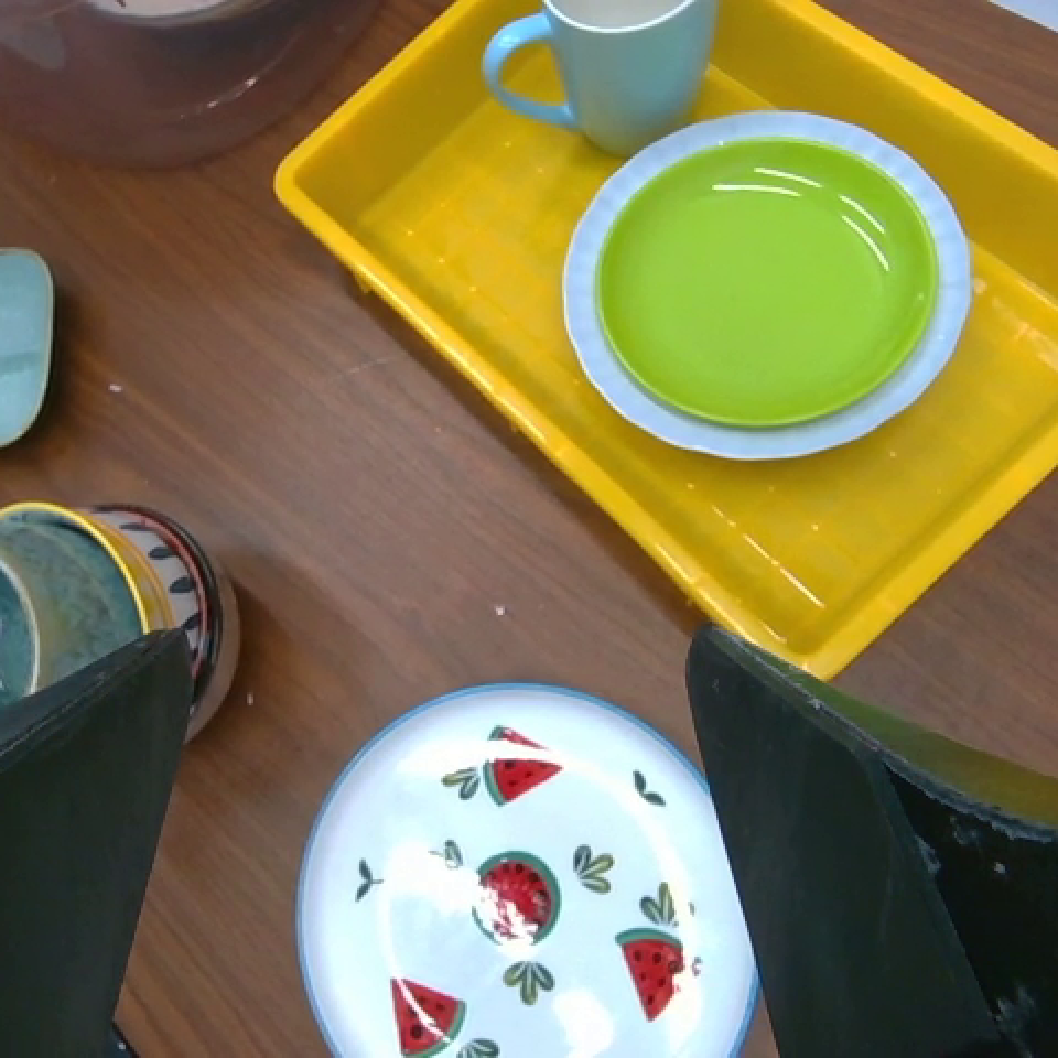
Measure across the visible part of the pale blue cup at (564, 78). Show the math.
True size ~ 10.8 cm
Endpoints: (486, 78), (702, 78)
Size in the image = 702 - 486 = 216 px
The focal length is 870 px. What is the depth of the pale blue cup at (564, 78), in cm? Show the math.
Depth = focal length * true size / size in the image = 870 * 10.8 / 216 = 43.5 cm
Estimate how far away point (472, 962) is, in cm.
39.3
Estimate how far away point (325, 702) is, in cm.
44.8
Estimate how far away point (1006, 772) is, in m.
0.084
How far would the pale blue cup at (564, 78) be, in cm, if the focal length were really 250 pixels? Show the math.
Depth = focal length * true size / size in the image = 250 * 10.8 / 216 = 12.5 cm
